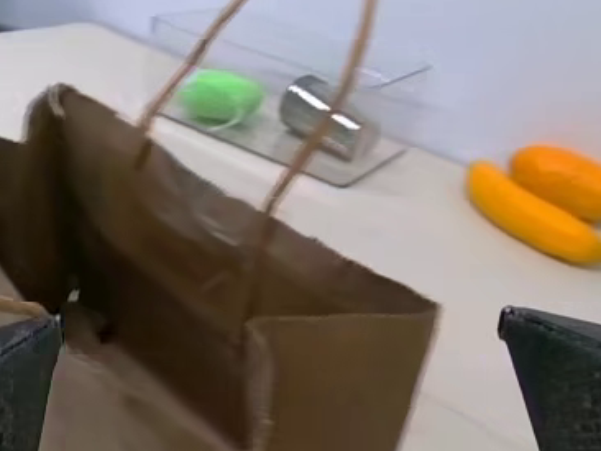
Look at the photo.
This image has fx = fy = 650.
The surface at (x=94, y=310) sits 12.5 inches from the camera.
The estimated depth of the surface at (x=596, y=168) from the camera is 26.0 inches.
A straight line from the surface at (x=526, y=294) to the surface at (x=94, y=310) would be 13.3 inches long.
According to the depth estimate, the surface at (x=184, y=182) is 9.7 inches from the camera.
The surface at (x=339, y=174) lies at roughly 25.1 inches from the camera.
